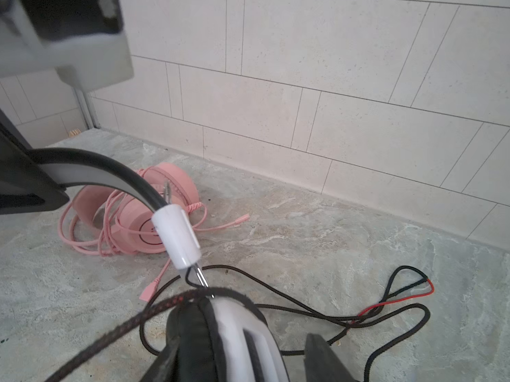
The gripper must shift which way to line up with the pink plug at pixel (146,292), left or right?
Left
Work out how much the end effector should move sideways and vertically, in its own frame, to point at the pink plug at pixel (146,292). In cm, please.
13.6 cm to the left, 15.0 cm down
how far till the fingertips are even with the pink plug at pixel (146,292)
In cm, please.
About 18.7 cm
